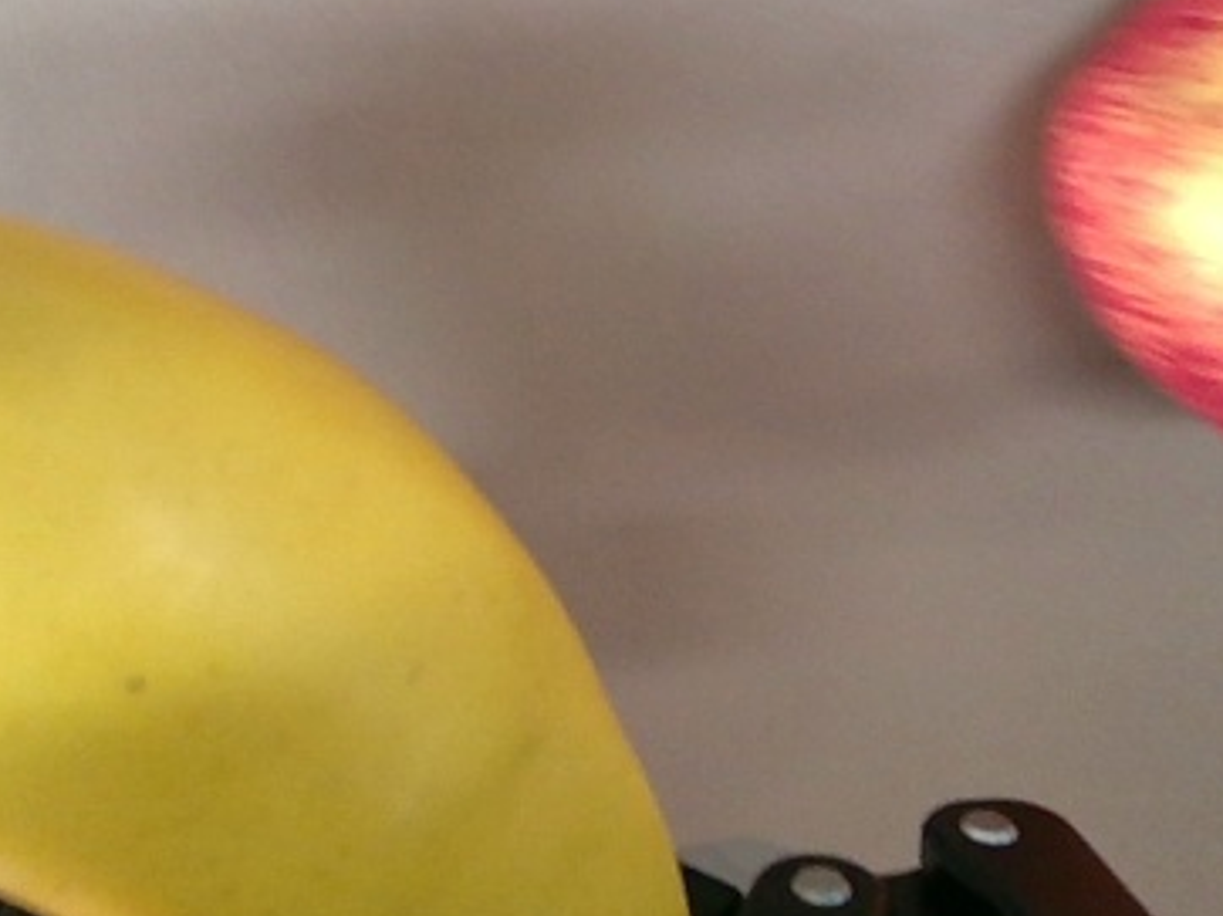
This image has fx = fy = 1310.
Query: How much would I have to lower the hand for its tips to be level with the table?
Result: The tips are 0.065 m up.
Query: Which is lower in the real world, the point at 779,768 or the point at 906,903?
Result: It's the point at 779,768.
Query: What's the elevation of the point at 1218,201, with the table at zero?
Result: It's 0.052 m up.
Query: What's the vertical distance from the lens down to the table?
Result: It's 0.206 m up.
